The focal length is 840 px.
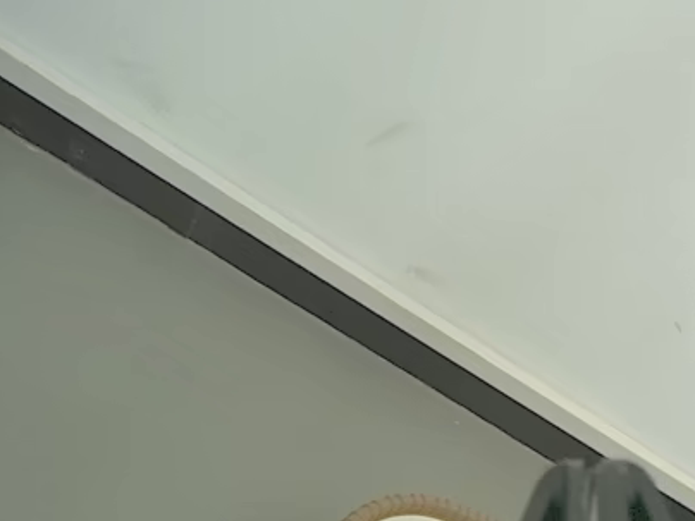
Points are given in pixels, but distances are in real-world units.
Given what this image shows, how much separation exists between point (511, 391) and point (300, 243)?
22.1 centimetres

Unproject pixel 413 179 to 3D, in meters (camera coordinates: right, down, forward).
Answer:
(0.055, -0.064, 0.698)

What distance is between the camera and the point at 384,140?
693 mm

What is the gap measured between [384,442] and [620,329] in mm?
223

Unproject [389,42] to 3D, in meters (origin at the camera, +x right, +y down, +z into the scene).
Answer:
(0.034, -0.155, 0.654)

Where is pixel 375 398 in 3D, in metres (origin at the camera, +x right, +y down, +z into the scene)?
(0.024, 0.119, 0.747)

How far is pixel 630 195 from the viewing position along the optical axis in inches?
24.92

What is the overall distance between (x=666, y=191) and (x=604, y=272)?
3.40 inches

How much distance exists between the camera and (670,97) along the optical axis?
0.59 m

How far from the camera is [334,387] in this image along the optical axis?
739 mm

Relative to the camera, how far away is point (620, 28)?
0.58 metres

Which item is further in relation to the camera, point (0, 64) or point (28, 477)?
point (0, 64)

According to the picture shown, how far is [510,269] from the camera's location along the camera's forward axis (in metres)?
0.70

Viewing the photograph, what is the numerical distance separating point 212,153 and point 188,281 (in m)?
0.11

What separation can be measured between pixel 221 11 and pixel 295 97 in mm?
75

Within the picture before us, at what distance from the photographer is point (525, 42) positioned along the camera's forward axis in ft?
2.02

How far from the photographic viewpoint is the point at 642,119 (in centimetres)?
60.4

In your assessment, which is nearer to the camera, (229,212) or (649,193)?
(649,193)

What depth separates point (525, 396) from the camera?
2.440 ft

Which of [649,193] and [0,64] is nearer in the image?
[649,193]

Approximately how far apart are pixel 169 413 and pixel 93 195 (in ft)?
0.73
